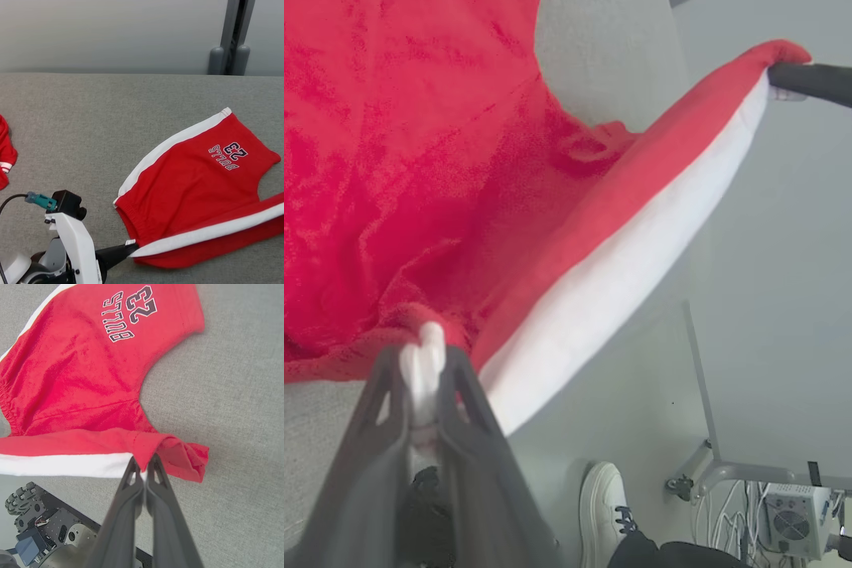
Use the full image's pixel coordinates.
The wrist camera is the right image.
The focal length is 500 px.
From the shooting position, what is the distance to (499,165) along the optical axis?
0.25 meters

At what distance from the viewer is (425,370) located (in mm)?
85

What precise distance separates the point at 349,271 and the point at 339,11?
0.10 metres

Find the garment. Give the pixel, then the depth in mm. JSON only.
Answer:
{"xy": [352, 140], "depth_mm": 173}

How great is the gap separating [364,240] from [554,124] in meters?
0.15

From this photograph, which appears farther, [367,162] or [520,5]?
[520,5]

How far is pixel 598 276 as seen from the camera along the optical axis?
146 mm

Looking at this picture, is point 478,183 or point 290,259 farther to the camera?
point 478,183

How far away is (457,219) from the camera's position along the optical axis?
0.22 m

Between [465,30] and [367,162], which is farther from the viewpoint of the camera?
[465,30]

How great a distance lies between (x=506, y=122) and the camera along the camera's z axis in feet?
0.85

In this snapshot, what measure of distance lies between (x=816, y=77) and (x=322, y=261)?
0.26 meters

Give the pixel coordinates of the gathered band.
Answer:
(421,363)

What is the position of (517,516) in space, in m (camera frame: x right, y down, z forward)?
(-0.006, 0.029, 0.062)

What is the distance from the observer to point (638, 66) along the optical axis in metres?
0.50

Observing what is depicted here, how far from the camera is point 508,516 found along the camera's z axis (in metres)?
0.06

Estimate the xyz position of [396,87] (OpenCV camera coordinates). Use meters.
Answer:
(-0.071, -0.083, 0.199)

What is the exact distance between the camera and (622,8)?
49.5 cm

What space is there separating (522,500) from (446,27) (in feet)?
0.73
